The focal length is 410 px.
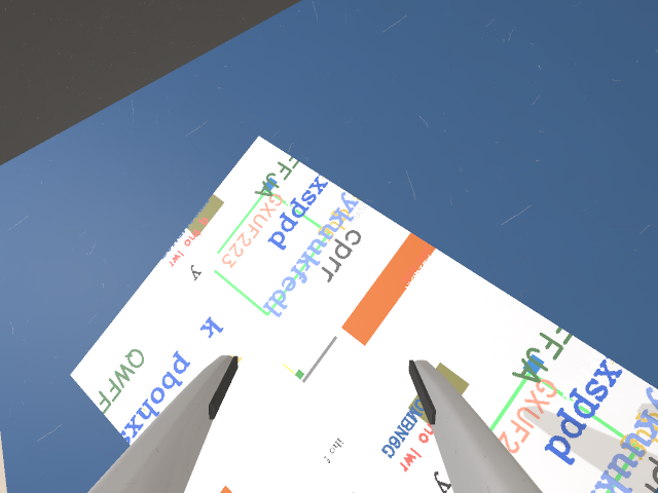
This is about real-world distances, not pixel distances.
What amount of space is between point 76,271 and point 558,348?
0.320 meters

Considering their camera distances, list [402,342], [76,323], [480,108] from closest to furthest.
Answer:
[402,342], [480,108], [76,323]

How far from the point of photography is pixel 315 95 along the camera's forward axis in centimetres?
29.3

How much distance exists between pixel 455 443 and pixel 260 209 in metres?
0.210

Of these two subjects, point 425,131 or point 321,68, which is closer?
point 425,131

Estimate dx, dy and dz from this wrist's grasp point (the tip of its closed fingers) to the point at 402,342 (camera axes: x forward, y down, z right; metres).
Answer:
(0.090, 0.014, 0.044)

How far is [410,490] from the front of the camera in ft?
0.701

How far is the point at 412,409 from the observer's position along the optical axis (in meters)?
0.224

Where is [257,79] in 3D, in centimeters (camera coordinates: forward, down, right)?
(30.8, -12.6, -5.4)

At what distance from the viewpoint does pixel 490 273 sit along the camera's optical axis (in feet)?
0.766

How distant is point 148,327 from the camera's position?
0.274 m

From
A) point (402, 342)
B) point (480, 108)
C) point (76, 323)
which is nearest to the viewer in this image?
point (402, 342)

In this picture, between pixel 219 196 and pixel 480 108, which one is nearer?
pixel 480 108

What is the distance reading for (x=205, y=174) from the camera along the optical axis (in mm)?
296

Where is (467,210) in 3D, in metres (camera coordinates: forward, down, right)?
(0.246, -0.022, 0.084)

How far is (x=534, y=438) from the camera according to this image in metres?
0.208

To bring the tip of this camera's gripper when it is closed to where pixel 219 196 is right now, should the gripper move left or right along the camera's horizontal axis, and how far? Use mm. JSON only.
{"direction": "left", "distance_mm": 75}

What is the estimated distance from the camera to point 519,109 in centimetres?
25.5

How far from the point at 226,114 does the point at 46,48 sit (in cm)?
155.2

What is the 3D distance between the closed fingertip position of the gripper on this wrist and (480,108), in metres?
0.201

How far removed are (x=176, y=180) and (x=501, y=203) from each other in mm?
224

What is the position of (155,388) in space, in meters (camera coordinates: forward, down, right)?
(0.261, 0.091, -0.111)

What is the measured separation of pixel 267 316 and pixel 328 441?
0.080 metres

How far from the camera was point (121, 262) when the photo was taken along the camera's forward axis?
0.959 ft

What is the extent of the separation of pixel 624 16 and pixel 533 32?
53 mm
